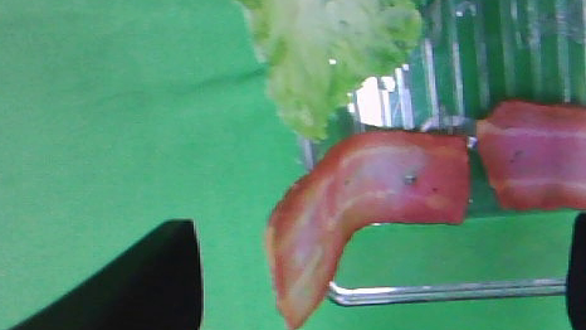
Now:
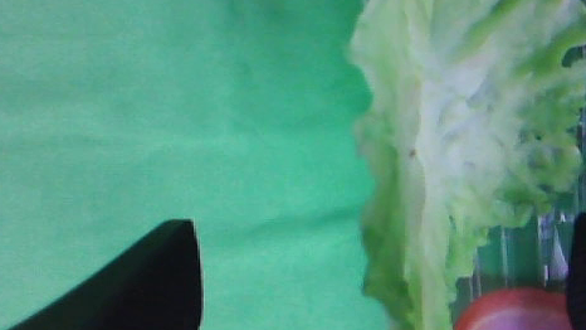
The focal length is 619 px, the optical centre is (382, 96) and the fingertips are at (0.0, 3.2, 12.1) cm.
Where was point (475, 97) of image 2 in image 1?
out of view
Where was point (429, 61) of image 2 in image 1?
out of view
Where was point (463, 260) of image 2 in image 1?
[344, 94]
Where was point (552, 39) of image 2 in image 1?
out of view
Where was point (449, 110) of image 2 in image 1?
out of view
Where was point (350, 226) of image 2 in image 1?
[266, 82]
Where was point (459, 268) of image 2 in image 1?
[340, 99]
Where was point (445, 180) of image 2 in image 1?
[324, 28]
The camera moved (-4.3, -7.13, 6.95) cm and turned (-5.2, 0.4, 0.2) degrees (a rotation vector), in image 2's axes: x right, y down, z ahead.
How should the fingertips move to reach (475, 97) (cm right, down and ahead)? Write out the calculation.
Match in image 1: out of view, so can't triangulate
Depth ~ 17.0 cm
Right of the camera = (x - centre x) * depth / focal length = (475 - 382) * 17.0 / 619 = 2.6 cm
Down from the camera = (y - centre y) * depth / focal length = (97 - 96) * 17.0 / 619 = 0.0 cm
Offset = (right, down, depth) - fingertips = (2.6, 0.0, 17.0) - (0.0, 3.2, 12.1) = (2.6, -3.2, 4.9) cm
Would the fingertips close on that exact spot? no
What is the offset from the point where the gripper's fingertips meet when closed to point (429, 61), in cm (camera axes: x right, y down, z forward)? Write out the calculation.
Match in image 1: out of view, so can't triangulate
Depth ~ 16.0 cm
Right of the camera = (x - centre x) * depth / focal length = (429 - 382) * 16.0 / 619 = 1.2 cm
Down from the camera = (y - centre y) * depth / focal length = (61 - 96) * 16.0 / 619 = -0.9 cm
Offset = (right, down, depth) - fingertips = (1.2, -0.9, 16.0) - (0.0, 3.2, 12.1) = (1.2, -4.1, 3.9) cm
Would the fingertips close on that exact spot? no
